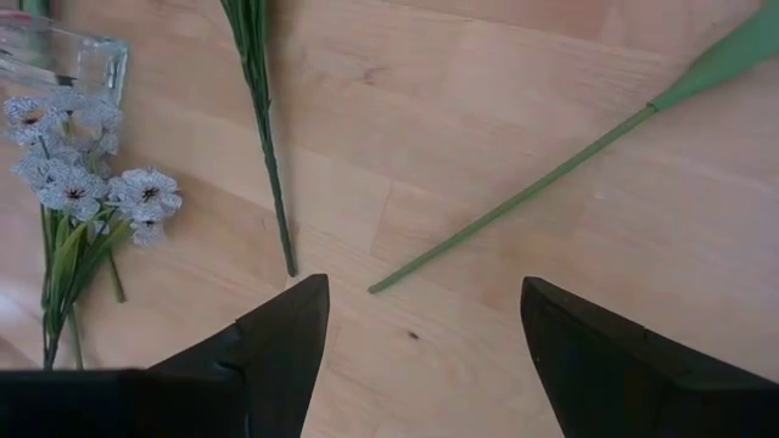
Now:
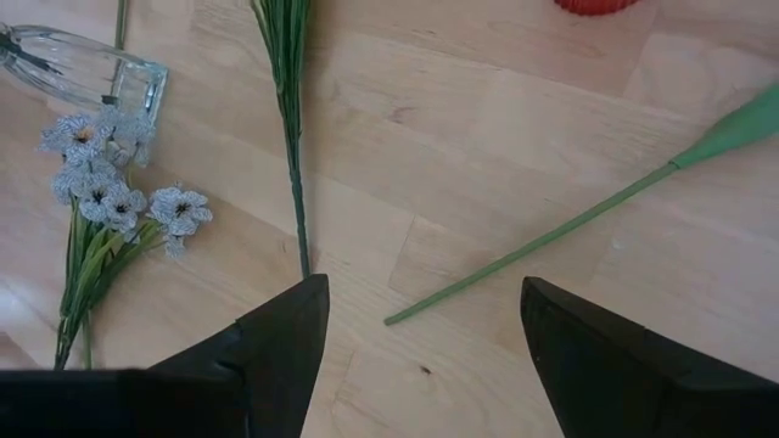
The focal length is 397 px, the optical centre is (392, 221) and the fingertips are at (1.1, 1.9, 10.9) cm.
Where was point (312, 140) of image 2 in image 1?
[282, 109]
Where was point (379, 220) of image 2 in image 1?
[356, 188]
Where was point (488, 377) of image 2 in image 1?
[476, 338]
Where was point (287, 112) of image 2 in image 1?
[254, 81]
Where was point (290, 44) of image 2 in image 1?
[250, 8]
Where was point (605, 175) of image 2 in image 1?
[584, 124]
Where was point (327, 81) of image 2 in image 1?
[293, 46]
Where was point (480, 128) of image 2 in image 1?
[454, 84]
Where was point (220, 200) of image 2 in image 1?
[195, 178]
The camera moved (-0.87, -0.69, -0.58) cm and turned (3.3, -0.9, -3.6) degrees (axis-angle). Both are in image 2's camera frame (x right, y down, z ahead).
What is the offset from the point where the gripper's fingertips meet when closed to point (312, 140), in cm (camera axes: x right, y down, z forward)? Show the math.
Same point in image 1: (282, 109)
Lens distortion: small
Corrected for the turn = (282, 109) rotated by (-3.3, 0.9, 3.6) degrees = (297, 127)
Shift in x = 297 - 312 = -15 px
Pixels from centre = 297 - 392 = -95 px
Depth = (focal length * move right - pixels from centre * move ahead) / shift = (397 * (-0.87) - (-95) * (-0.58)) / (-15) = (-345.39 - 55.1) / (-15) = -400.49 / (-15) = 26.7 cm
Right of the camera = (x - centre x) * depth / focal length = (312 - 392) * 26.7 / 397 = -5.4 cm
Down from the camera = (y - centre y) * depth / focal length = (140 - 221) * 26.7 / 397 = -5.4 cm
Offset = (right, down, depth) - fingertips = (-5.4, -5.4, 26.7) - (1.1, 1.9, 10.9) = (-6.5, -7.3, 15.8) cm
Is that point where the fingertips would close? no
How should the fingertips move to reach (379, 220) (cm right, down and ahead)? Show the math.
Same point in image 1: (356, 188)
Lens distortion: small
Corrected for the turn = (356, 188) rotated by (-3.3, 0.9, 3.6) degrees = (364, 209)
Shift in x = 364 - 379 = -15 px
Pixels from centre = 364 - 392 = -28 px
Depth = (focal length * move right - pixels from centre * move ahead) / shift = (397 * (-0.87) - (-28) * (-0.58)) / (-15) = (-345.39 - 16.24) / (-15) = -361.63 / (-15) = 24.1 cm
Right of the camera = (x - centre x) * depth / focal length = (379 - 392) * 24.1 / 397 = -0.8 cm
Down from the camera = (y - centre y) * depth / focal length = (220 - 221) * 24.1 / 397 = -0.1 cm
Offset = (right, down, depth) - fingertips = (-0.8, -0.1, 24.1) - (1.1, 1.9, 10.9) = (-1.9, -2.0, 13.2) cm
Is that point where the fingertips would close? no
